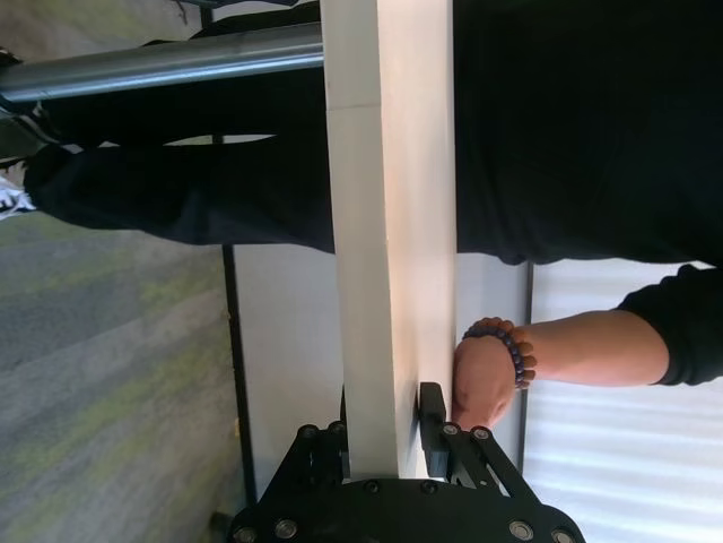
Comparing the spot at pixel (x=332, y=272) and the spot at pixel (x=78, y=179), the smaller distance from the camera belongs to the spot at pixel (x=78, y=179).
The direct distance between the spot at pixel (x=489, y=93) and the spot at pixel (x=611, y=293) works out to 3.1 feet.
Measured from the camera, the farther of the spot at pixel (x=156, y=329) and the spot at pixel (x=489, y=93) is the spot at pixel (x=156, y=329).
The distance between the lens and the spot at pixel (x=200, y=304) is 4.6 feet.
